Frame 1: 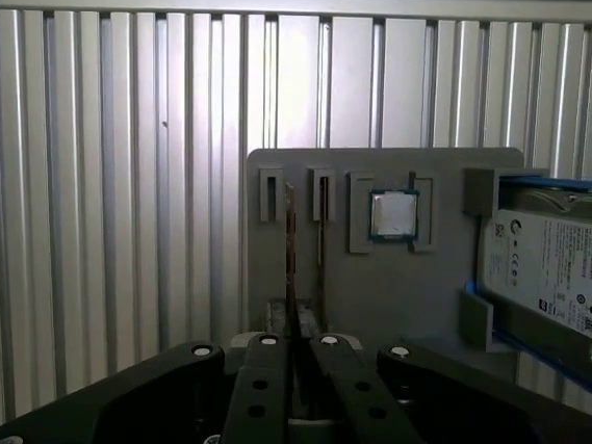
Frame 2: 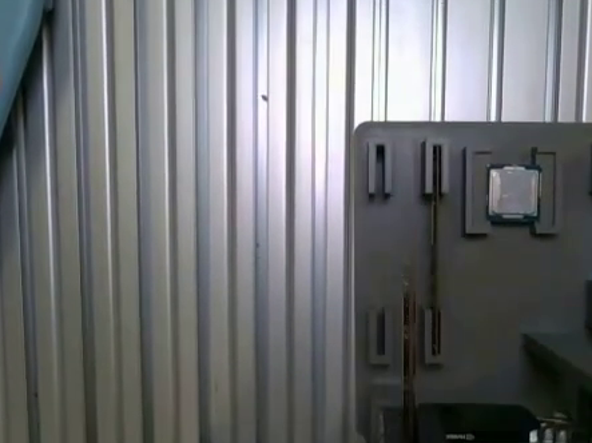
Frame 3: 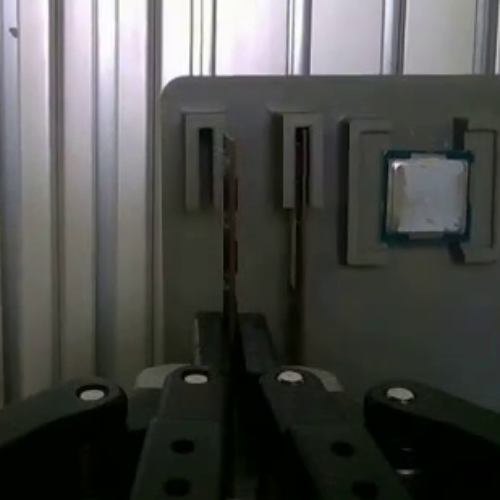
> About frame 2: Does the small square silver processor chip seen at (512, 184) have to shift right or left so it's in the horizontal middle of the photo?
left
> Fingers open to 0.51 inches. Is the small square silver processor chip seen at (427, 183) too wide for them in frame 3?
yes
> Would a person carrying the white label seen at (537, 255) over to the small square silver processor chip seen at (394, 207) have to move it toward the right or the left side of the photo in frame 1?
left
